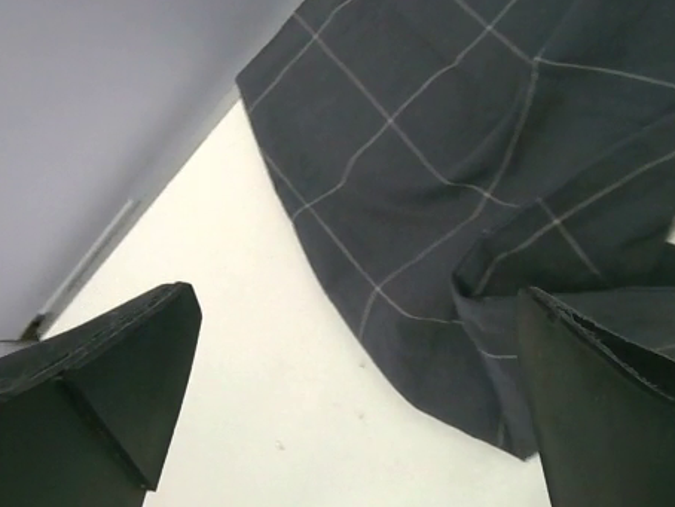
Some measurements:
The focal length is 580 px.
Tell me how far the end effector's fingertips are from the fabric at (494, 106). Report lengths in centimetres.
roughly 24.7 centimetres
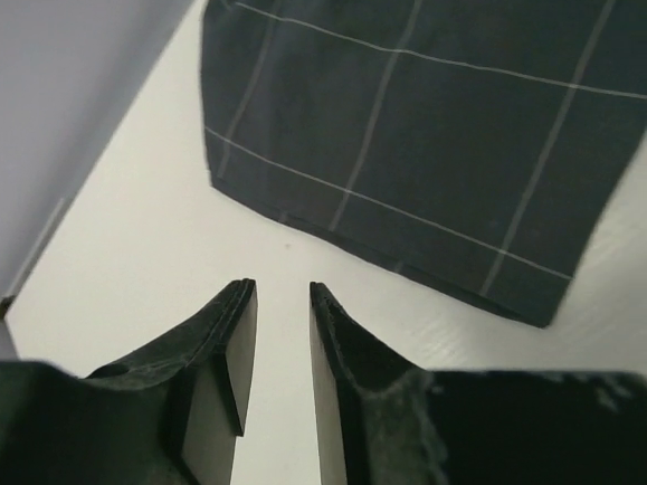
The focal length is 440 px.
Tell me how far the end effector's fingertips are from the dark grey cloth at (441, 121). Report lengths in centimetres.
roughly 14.6 centimetres
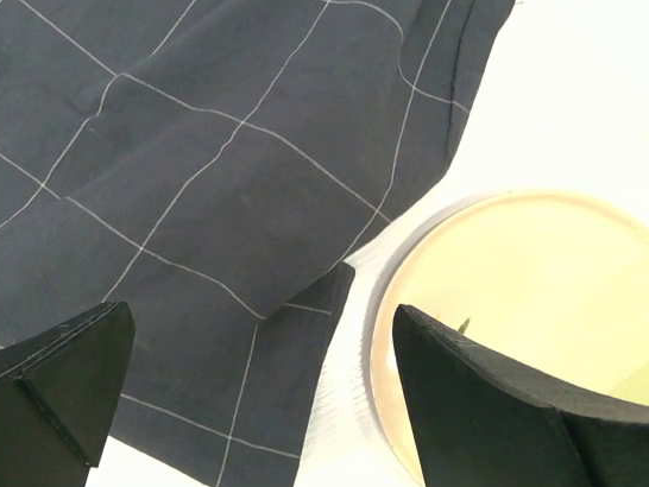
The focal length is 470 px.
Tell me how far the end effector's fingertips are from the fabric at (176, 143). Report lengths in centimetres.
roughly 16.9 centimetres
